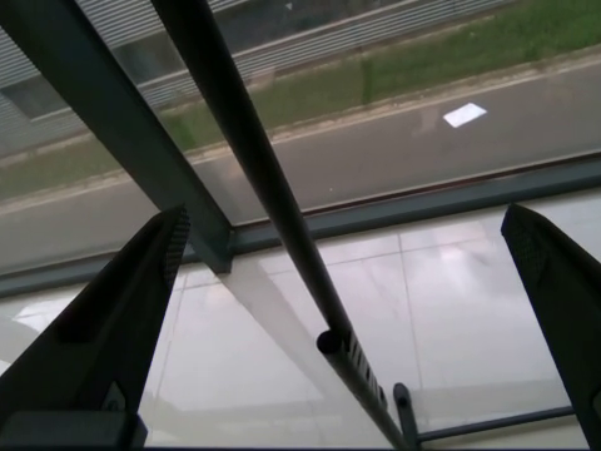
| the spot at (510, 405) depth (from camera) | 94 cm |
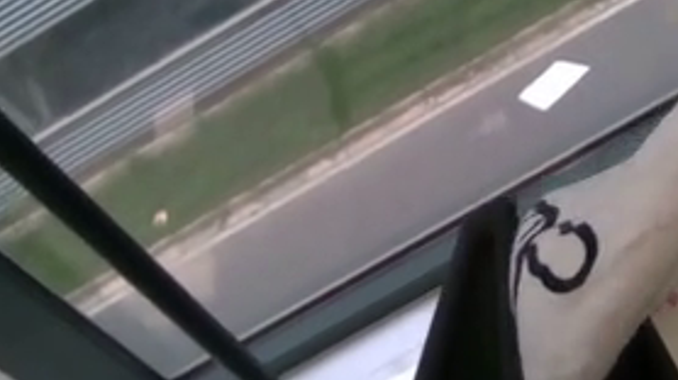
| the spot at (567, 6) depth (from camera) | 136 cm |
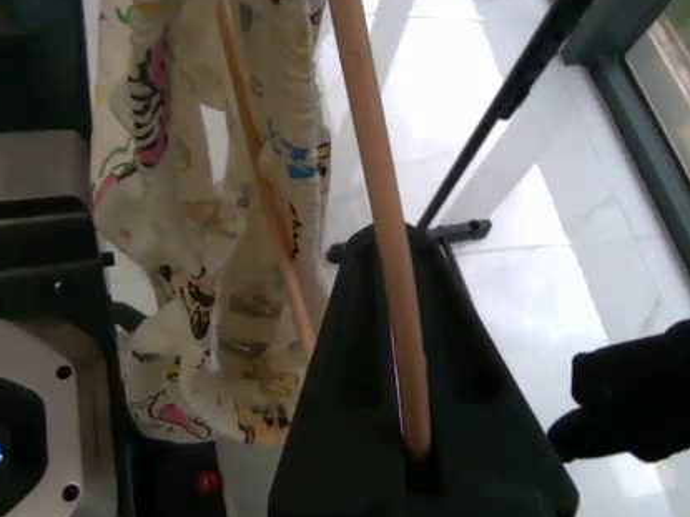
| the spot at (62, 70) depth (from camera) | 37 cm |
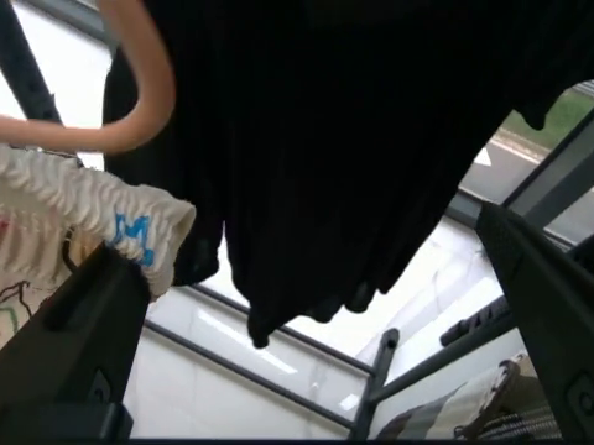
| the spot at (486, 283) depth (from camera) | 127 cm |
